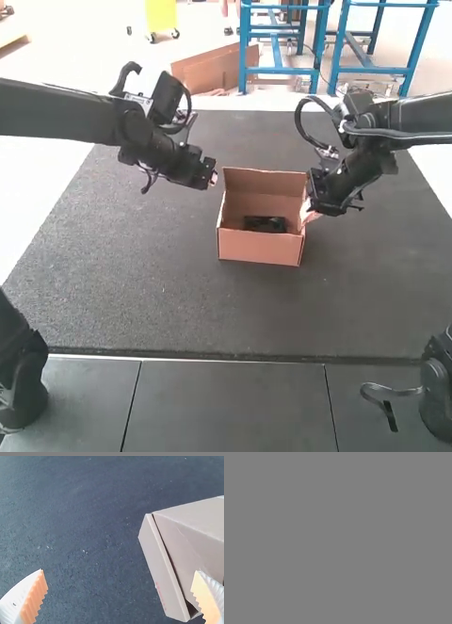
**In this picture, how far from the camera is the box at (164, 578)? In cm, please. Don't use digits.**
Twenty-two centimetres

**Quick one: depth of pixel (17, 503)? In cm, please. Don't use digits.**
Thirty-one centimetres

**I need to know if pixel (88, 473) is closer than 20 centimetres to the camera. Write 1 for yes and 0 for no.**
0

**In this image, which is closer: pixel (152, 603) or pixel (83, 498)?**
Pixel (152, 603)

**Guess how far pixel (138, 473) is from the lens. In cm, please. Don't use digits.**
Thirty-three centimetres

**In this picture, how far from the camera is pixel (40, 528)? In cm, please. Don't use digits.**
Twenty-nine centimetres

